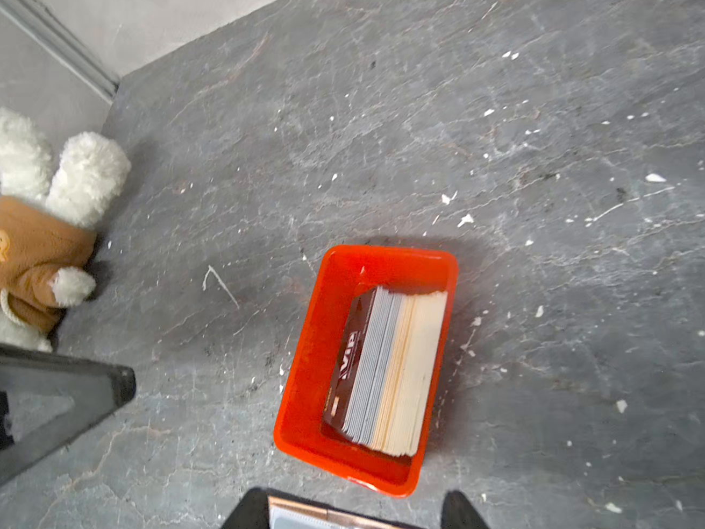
fingertips → the orange tray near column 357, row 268: 181 millimeters
